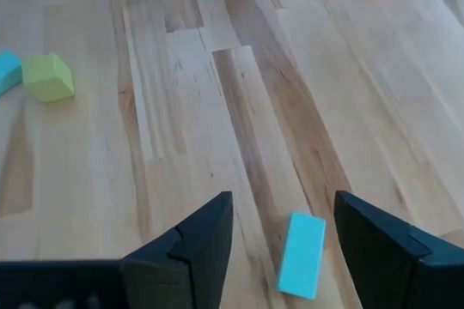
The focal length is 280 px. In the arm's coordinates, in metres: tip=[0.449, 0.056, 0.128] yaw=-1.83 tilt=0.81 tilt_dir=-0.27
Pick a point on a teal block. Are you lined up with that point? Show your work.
Teal block: at (301, 256)
Where the gripper would land if lowered vertically: (271, 248)
Offset right in the picture ≈ 0.022 m
Offset up in the picture ≈ -0.006 m
Picture right, in the arm's axes = (cos(yaw), sin(yaw)) = (cos(-1.83), sin(-1.83)) = (-0.256, -0.967)
Picture up, in the arm's axes = (-sin(yaw), cos(yaw)) = (0.967, -0.256)
Move = offset right × picture right + offset up × picture up = 0.022 × (-0.256, -0.967) + (-0.006) × (0.967, -0.256) = (-0.011, -0.020) m
New position = tip + move = (0.449, 0.056) + (-0.011, -0.020) = (0.438, 0.036) m
Length of the move = √((-0.011)² + (-0.020)²) = 0.023 m
Lined up (within 0.02 m)? 0.023 ≥ 0.02, so no
